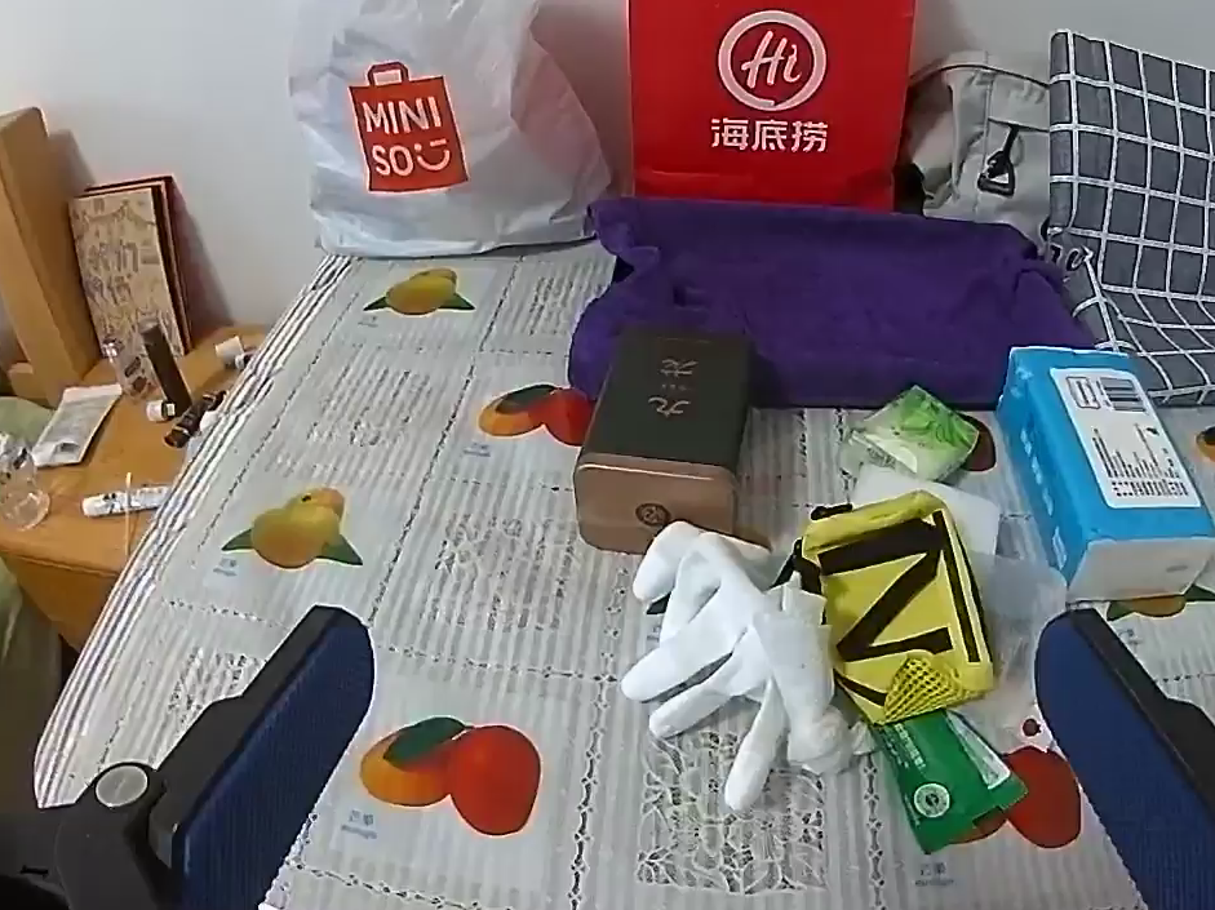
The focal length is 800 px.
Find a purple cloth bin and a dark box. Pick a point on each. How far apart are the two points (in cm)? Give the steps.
Purple cloth bin: pixel (824, 297), depth ≈ 60.4 cm
Dark box: pixel (663, 440), depth ≈ 39.3 cm
Difference in the image plane ≈ 14.7 cm
Depth difference = 60.4 - 39.3 = 21.1 cm
Straight-line distance = sqrt(difference in the image plane^2 + depth difference^2) = sqrt(14.7^2 + 21.1^2) = 25.7 cm
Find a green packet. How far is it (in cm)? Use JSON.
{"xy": [945, 776], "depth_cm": 31.4}
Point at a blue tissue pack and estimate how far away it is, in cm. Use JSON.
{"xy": [1107, 471], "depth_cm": 39.0}
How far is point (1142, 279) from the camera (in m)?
0.604
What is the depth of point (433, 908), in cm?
26.1
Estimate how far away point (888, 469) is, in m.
0.421
